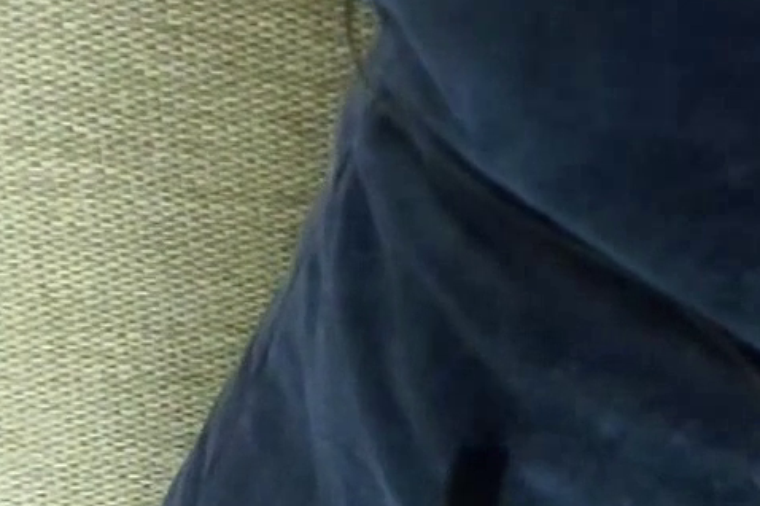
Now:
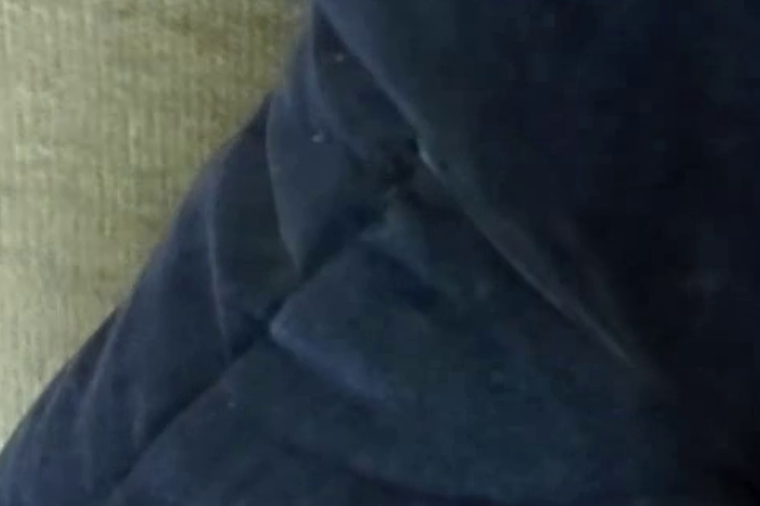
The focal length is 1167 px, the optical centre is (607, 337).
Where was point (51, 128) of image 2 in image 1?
[235, 316]
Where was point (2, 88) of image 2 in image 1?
[187, 282]
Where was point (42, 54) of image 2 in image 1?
[222, 247]
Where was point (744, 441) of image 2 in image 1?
moved
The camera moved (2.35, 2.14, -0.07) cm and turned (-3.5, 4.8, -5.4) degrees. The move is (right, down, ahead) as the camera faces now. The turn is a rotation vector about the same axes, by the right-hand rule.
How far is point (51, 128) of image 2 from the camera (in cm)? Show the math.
Match in image 1: (235, 316)
Lens distortion: small
Without the rotation = (235, 316) rotated by (3.5, -4.8, 5.4) degrees = (130, 202)
Parallax in x = 130 − 51 = 79 px
Pixels from centre = 130 − 607 = -477 px
Depth = (focal length × move right − pixels from centre × move ahead) / parallax = (1167 × 2.35 − (-477) × (-0.07)) / 79 = (2742.45 − 33.39) / 79 = 2709.06 / 79 = 34.3 cm
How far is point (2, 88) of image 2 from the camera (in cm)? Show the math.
Match in image 1: (187, 282)
Lens distortion: small
Without the rotation = (187, 282) rotated by (3.5, -4.8, 5.4) degrees = (81, 161)
Parallax in x = 81 − 2 = 79 px
Pixels from centre = 81 − 607 = -526 px
Depth = (focal length × move right − pixels from centre × move ahead) / parallax = (1167 × 2.35 − (-526) × (-0.07)) / 79 = (2742.45 − 36.82) / 79 = 2705.63 / 79 = 34.2 cm
